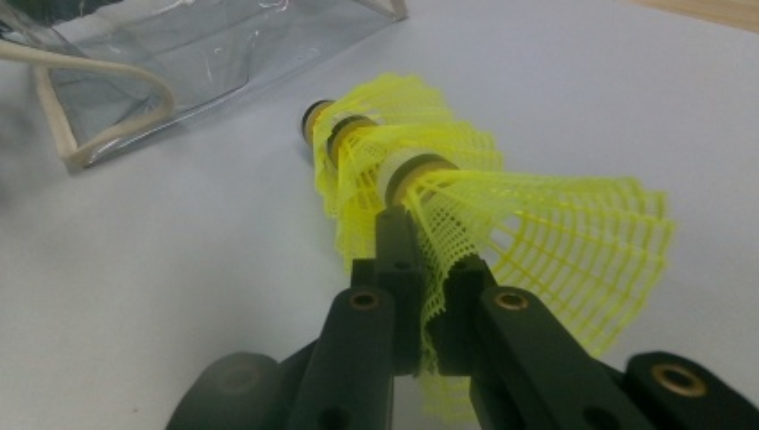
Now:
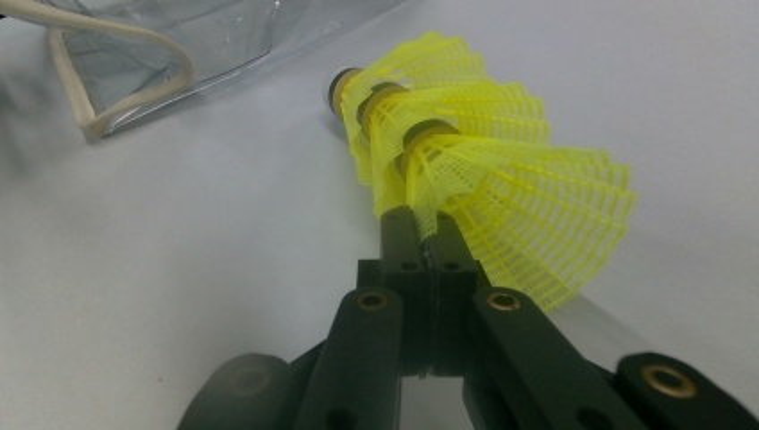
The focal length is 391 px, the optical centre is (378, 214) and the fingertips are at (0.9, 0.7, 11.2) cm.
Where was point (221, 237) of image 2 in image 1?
[198, 265]
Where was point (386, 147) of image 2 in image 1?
[349, 180]
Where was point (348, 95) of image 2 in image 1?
[318, 128]
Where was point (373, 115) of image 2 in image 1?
[340, 149]
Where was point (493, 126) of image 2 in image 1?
[455, 156]
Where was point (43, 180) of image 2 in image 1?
[24, 211]
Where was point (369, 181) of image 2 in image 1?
[335, 214]
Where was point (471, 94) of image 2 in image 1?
[432, 127]
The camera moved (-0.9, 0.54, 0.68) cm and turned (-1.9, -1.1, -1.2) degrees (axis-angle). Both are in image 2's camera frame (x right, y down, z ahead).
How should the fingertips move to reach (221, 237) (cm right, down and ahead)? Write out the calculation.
Same point in image 1: (198, 265)
Lens distortion: small
Corrected for the turn = (198, 265) rotated by (1.9, 1.1, 1.2) degrees = (207, 248)
Shift in x = 207 - 221 = -14 px
Pixels from centre = 207 - 378 = -171 px
Depth = (focal length * move right - pixels from centre * move ahead) / shift = (391 * (-0.9) - (-171) * 0.68) / (-14) = (-351.9 - (-116.28)) / (-14) = -235.62 / (-14) = 16.8 cm
Right of the camera = (x - centre x) * depth / focal length = (221 - 378) * 16.8 / 391 = -6.7 cm
Down from the camera = (y - centre y) * depth / focal length = (237 - 214) * 16.8 / 391 = 1.0 cm
Offset = (right, down, depth) - fingertips = (-6.7, 1.0, 16.8) - (0.9, 0.7, 11.2) = (-7.6, 0.3, 5.6) cm
Would closing now pinch that exact spot? no
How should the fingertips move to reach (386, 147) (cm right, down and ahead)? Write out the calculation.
Same point in image 1: (349, 180)
Lens distortion: small
Corrected for the turn = (349, 180) rotated by (1.9, 1.1, 1.2) degrees = (357, 166)
Shift in x = 357 - 386 = -29 px
Pixels from centre = 357 - 378 = -21 px
Depth = (focal length * move right - pixels from centre * move ahead) / shift = (391 * (-0.9) - (-21) * 0.68) / (-29) = (-351.9 - (-14.28)) / (-29) = -337.62 / (-29) = 11.6 cm
Right of the camera = (x - centre x) * depth / focal length = (386 - 378) * 11.6 / 391 = 0.2 cm
Down from the camera = (y - centre y) * depth / focal length = (147 - 214) * 11.6 / 391 = -2.0 cm
Offset = (right, down, depth) - fingertips = (0.2, -2.0, 11.6) - (0.9, 0.7, 11.2) = (-0.7, -2.7, 0.4) cm
Would closing now pinch that exact spot? no
